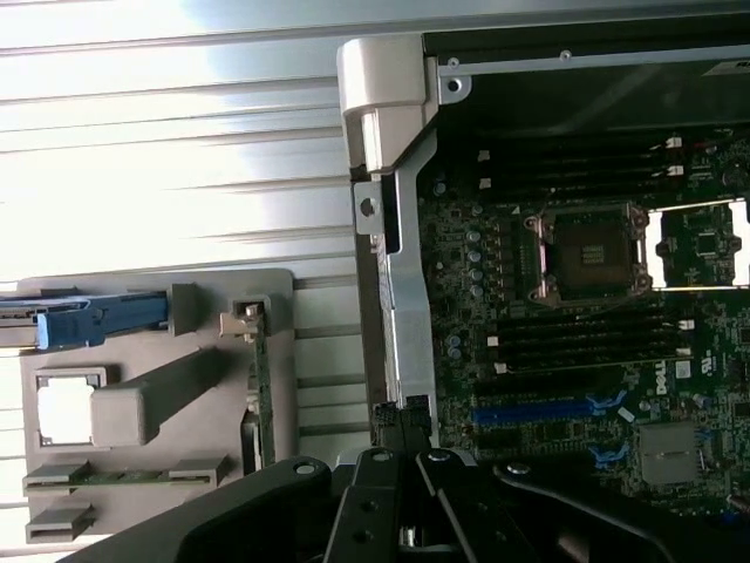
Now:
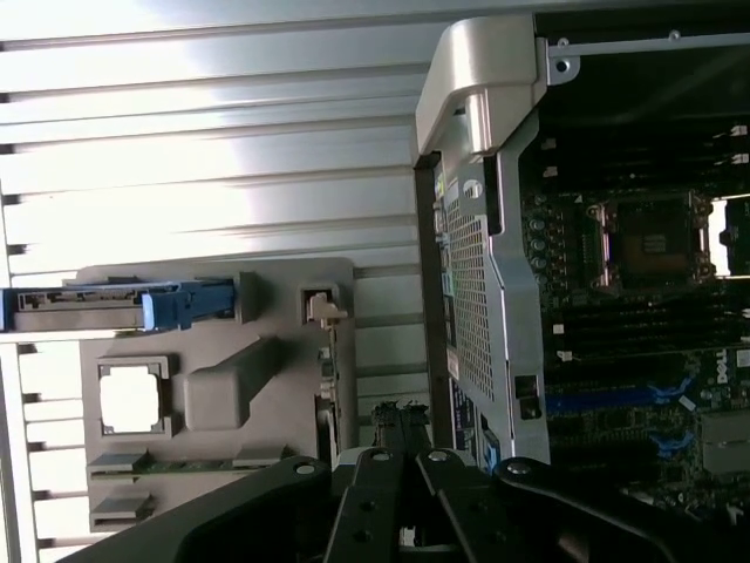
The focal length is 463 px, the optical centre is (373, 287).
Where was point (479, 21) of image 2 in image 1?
[369, 41]
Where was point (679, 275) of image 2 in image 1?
[617, 286]
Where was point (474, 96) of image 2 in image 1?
[367, 116]
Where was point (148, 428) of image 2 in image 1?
[86, 439]
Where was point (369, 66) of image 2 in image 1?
[308, 77]
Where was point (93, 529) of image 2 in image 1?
[29, 541]
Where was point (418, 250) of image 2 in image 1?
[356, 262]
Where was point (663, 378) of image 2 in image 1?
[602, 389]
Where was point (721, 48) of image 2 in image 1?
[616, 68]
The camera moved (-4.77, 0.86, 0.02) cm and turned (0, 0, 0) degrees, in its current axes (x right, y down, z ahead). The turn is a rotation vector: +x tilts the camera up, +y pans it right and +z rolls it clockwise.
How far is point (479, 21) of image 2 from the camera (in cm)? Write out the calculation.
Match in image 1: (369, 41)
Lens distortion: small
Corrected for the turn = (369, 41) rotated by (0, 0, 0) degrees = (369, 41)
Shift in x = 369 - 479 = -110 px
Pixels from centre = 369 - 373 = -4 px
Depth = (focal length * move right - pixels from centre * move ahead) / shift = (463 * (-4.77) - (-4) * 0.02) / (-110) = (-2208.51 - (-0.08)) / (-110) = -2208.43 / (-110) = 20.1 cm
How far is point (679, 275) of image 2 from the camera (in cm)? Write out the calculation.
Match in image 1: (617, 286)
Lens distortion: small
Corrected for the turn = (617, 286) rotated by (0, 0, 0) degrees = (617, 286)
Shift in x = 617 - 679 = -62 px
Pixels from centre = 617 - 373 = 244 px
Depth = (focal length * move right - pixels from centre * move ahead) / shift = (463 * (-4.77) - 244 * 0.02) / (-62) = (-2208.51 - 4.88) / (-62) = -2213.39 / (-62) = 35.7 cm
